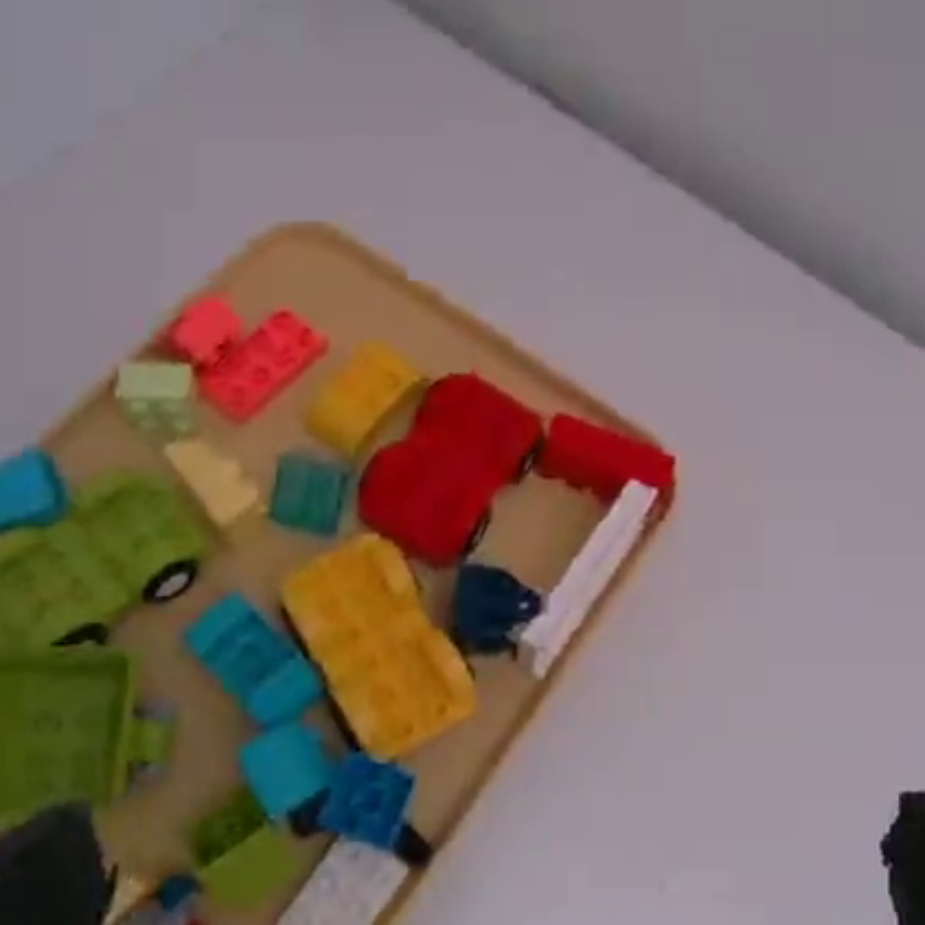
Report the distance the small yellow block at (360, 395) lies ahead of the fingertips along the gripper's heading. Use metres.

0.344

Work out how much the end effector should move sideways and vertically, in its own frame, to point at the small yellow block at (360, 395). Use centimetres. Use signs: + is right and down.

(-6.8, 5.3)

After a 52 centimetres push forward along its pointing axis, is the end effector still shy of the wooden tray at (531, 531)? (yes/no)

no

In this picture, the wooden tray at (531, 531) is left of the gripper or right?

right

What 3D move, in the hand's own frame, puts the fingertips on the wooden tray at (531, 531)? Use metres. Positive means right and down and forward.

(0.017, 0.116, 0.319)

